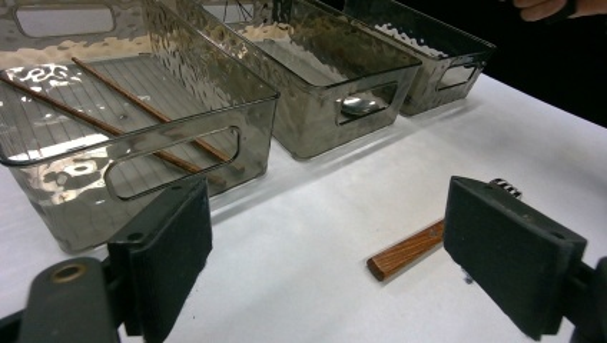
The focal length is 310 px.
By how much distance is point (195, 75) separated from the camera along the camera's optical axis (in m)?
0.31

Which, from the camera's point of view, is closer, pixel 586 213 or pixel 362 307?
pixel 362 307

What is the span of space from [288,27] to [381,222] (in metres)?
0.36

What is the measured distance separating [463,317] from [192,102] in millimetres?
302

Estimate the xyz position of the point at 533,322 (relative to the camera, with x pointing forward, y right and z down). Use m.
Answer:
(0.069, 0.052, 0.034)

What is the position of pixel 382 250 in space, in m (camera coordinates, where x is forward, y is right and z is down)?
(0.226, 0.059, 0.058)

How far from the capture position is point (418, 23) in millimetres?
480

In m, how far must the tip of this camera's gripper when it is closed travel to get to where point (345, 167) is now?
0.18

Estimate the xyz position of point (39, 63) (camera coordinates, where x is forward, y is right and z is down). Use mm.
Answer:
(327, -279, -114)

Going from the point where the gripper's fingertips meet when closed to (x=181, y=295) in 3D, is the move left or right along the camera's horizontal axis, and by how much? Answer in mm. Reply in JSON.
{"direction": "left", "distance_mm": 41}

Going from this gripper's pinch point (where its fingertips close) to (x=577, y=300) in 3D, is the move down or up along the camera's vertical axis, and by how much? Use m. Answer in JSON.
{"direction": "down", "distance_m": 0.020}

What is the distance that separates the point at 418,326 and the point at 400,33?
464 mm

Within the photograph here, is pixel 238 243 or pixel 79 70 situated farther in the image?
pixel 79 70

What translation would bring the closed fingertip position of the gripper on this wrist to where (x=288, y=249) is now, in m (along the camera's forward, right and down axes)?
(0.101, -0.020, 0.048)

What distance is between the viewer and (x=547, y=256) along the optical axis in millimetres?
64

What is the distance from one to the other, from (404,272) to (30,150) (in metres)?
0.29

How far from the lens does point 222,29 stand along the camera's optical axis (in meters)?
0.30

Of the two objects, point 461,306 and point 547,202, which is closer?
point 461,306

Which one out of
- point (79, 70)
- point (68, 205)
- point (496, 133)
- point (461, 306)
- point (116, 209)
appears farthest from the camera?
point (496, 133)

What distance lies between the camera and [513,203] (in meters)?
0.08

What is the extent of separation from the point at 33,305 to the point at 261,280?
0.15 metres

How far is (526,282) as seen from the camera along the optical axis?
0.07 metres

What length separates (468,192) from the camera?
8.6cm

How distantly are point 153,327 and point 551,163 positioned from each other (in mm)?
443

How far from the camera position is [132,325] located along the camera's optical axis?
66 millimetres

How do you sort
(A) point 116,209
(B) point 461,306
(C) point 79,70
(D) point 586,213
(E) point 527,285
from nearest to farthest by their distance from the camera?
(E) point 527,285 → (A) point 116,209 → (B) point 461,306 → (D) point 586,213 → (C) point 79,70

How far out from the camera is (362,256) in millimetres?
219
